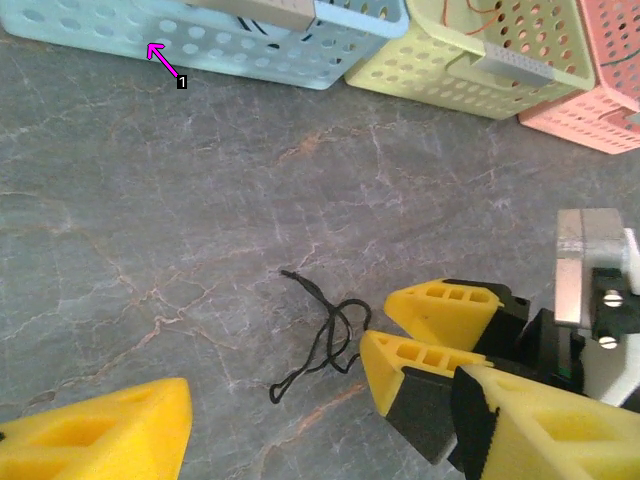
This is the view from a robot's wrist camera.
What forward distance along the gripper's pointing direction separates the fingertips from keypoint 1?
16.9 centimetres
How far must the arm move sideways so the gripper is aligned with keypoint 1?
left 9.4 centimetres
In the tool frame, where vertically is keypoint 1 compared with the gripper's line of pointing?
up 7.5 centimetres
